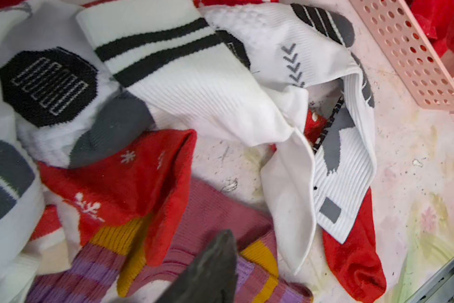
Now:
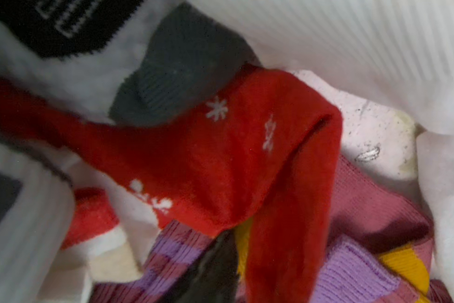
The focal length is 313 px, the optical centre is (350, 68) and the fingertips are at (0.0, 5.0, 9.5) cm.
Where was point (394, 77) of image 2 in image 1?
[220, 113]
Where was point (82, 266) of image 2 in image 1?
[36, 253]
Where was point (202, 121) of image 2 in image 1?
[118, 165]
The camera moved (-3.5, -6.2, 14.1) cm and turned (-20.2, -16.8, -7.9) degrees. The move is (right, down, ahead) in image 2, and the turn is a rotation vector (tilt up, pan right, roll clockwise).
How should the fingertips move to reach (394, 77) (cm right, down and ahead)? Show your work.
Match in image 1: (220, 113)
Lens distortion: small, but non-square pixels can throw off triangulation
Depth by eye ~ 8.7 cm
Right of the camera = (x - centre x) * depth / focal length = (394 - 350) * 8.7 / 313 = 1.2 cm
Down from the camera = (y - centre y) * depth / focal length = (77 - 68) * 8.7 / 313 = 0.3 cm
From the fingertips = (right, down, depth) - fingertips = (1.2, 0.3, 8.7) - (0.0, 5.0, 9.5) = (1.2, -4.7, -0.8) cm
Between the fingers? no
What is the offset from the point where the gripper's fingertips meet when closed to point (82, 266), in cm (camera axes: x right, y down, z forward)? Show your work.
Match in image 1: (36, 253)
Lens distortion: small
Without the rotation = (36, 253) rotated by (20.2, 16.8, 7.9) degrees = (191, 79)
Disparity in y = 79 - 266 = -187 px
Pixels from centre = 79 - 68 = 11 px
Depth = (focal length * move down - pixels from centre * move ahead) / disparity = (313 * (-6.2) - 11 * 14.1) / (-187) = (-1940.6 - 155.1) / (-187) = -2095.7 / (-187) = 11.2 cm
Right of the camera ~ -9.6 cm
Down from the camera ~ 6.6 cm
From the fingertips = (right, down, depth) - fingertips = (-9.6, 6.6, 11.2) - (0.0, 5.0, 9.5) = (-9.6, 1.6, 1.7) cm
Between the fingers? no
